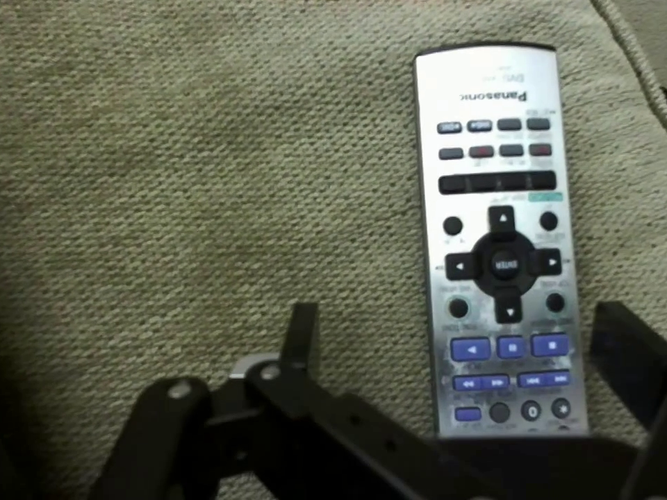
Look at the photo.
The depth offset of the spot at column 33, row 47 relative to the slim silver remote at column 501, row 239 is 36 mm.
As far as I can tell, the spot at column 470, row 373 is 163 mm from the camera.
The actual distance between the slim silver remote at column 501, row 239 and the grey-beige fabric seat at column 213, row 173 is close to 107 mm.
The vector from the spot at column 27, row 169 to the spot at column 33, row 47 has a length of 50 mm.
The distance between the lens and the spot at column 209, row 298 is 184 mm.
